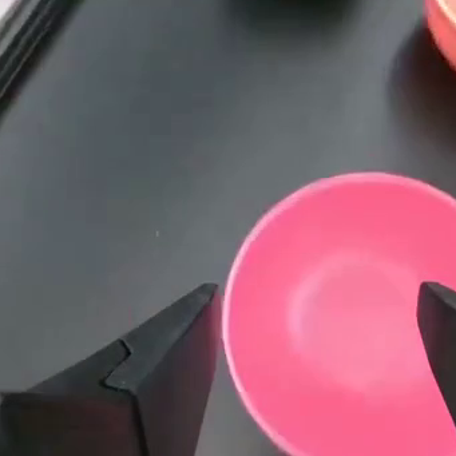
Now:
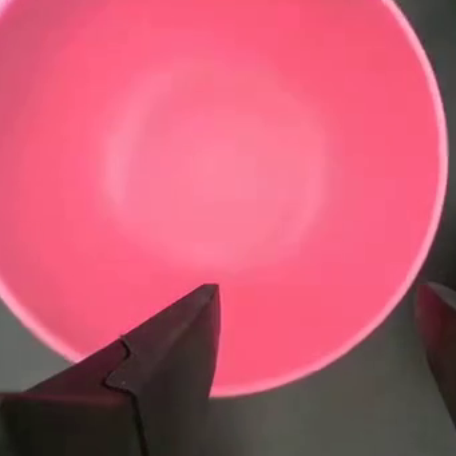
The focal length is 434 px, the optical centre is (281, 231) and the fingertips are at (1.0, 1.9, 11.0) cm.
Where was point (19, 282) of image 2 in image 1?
[249, 388]
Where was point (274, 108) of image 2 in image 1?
[404, 287]
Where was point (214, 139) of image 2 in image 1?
[361, 303]
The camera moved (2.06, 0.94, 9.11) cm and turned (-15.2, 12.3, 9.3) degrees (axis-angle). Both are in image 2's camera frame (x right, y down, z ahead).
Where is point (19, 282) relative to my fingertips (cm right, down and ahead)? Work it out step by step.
Match in image 1: (249, 388)
Lens distortion: small
Corrected for the turn = (249, 388) rotated by (15.2, -12.3, -9.3) degrees = (173, 280)
Shift in x = 173 - 19 = 154 px
Pixels from centre = 173 - 281 = -108 px
Depth = (focal length · move right - pixels from centre · move ahead) / shift = (434 · 2.06 - (-108) · 9.11) / 154 = (894.04 - (-983.88)) / 154 = 1877.92 / 154 = 12.2 cm
Right of the camera ≈ -7.5 cm
Down from the camera ≈ 1.5 cm
Offset = (right, down, depth) - fingertips = (-7.5, 1.5, 12.2) - (1.0, 1.9, 11.0) = (-8.5, -0.4, 1.2) cm
Between the fingers? no
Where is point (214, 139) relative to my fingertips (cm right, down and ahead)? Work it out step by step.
Match in image 1: (361, 303)
Lens distortion: small
Corrected for the turn = (361, 303) rotated by (15.2, -12.3, -9.3) degrees = (268, 181)
Shift in x = 268 - 214 = 54 px
Pixels from centre = 268 - 281 = -13 px
Depth = (focal length · move right - pixels from centre · move ahead) / shift = (434 · 2.06 - (-13) · 9.11) / 54 = (894.04 - (-118.43)) / 54 = 1012.47 / 54 = 18.7 cm
Right of the camera = (x - centre x) · depth / focal length = (214 - 281) · 18.7 / 434 = -2.9 cm
Down from the camera = (y - centre y) · depth / focal length = (139 - 231) · 18.7 / 434 = -4.0 cm
Offset = (right, down, depth) - fingertips = (-2.9, -4.0, 18.7) - (1.0, 1.9, 11.0) = (-3.9, -5.9, 7.7) cm
Between the fingers? no
